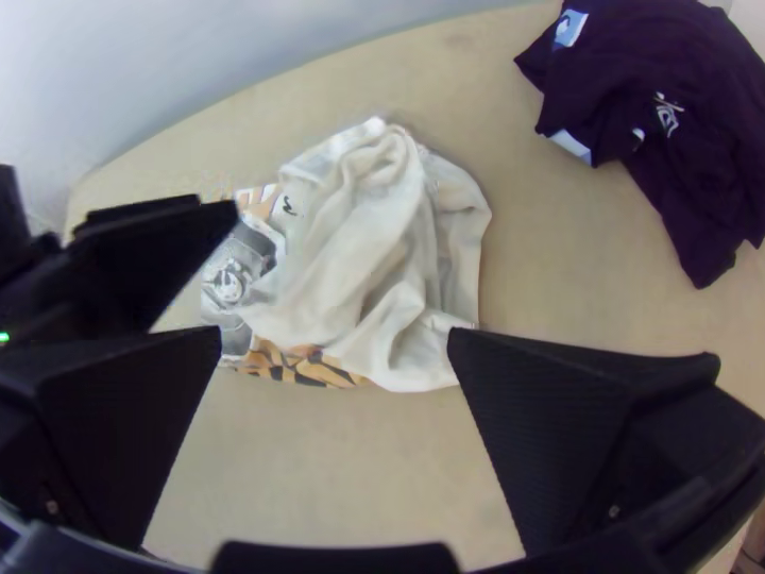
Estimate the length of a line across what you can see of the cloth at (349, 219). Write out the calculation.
True size ~ 25.6 cm
Opposite edges: (329, 385), (361, 125)
Apparent size = sqrt((361 - 329)**2 + (385 - 125)**2) = 262 px
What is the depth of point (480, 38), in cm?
34.6
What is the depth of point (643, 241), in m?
0.236
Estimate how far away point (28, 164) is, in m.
0.617
